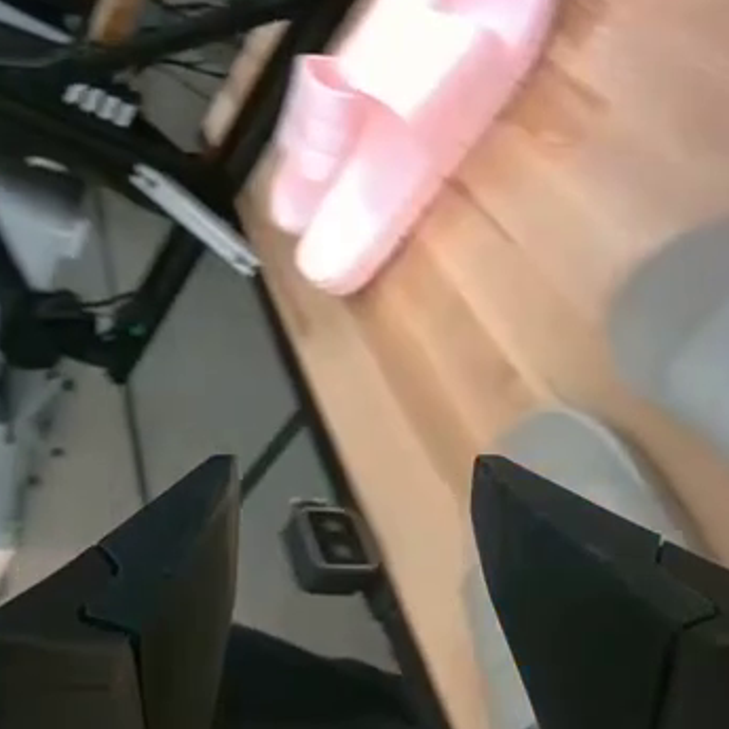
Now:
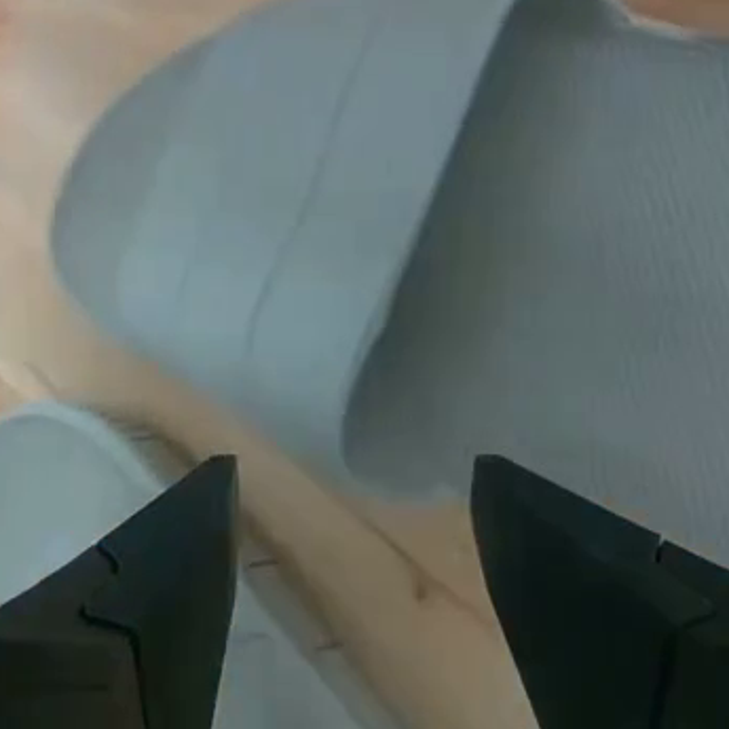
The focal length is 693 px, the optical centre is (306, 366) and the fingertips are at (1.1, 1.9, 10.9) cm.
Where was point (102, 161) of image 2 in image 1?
[667, 281]
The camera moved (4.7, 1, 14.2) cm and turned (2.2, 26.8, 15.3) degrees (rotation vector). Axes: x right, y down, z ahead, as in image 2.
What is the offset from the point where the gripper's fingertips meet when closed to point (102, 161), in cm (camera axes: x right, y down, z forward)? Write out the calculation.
Same point in image 1: (667, 281)
Lens distortion: small
With the camera's turn undone = (667, 281) rotated by (-2.2, -26.8, -15.3) degrees = (290, 274)
Parallax in x = 290 - 102 = 188 px
Pixels from centre = 290 - 306 = -16 px
Depth = (focal length · move right - pixels from centre · move ahead) / parallax = (693 · 4.7 - (-16) · 14.2) / 188 = (3257.1 - (-227.2)) / 188 = 3484.3 / 188 = 18.5 cm
Right of the camera = (x - centre x) · depth / focal length = (102 - 306) · 18.5 / 693 = -5.4 cm
Down from the camera = (y - centre y) · depth / focal length = (161 - 366) · 18.5 / 693 = -5.5 cm
Offset = (right, down, depth) - fingertips = (-5.4, -5.5, 18.5) - (1.1, 1.9, 10.9) = (-6.5, -7.4, 7.6) cm
Would the fingertips close on that exact spot? no
